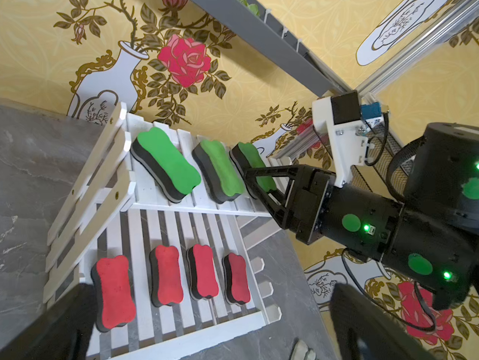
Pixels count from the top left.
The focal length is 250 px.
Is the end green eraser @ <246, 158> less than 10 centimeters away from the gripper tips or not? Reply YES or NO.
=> NO
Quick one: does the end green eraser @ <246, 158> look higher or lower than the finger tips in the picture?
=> higher
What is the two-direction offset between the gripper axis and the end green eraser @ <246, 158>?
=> right 4.8 centimeters / down 6.0 centimeters
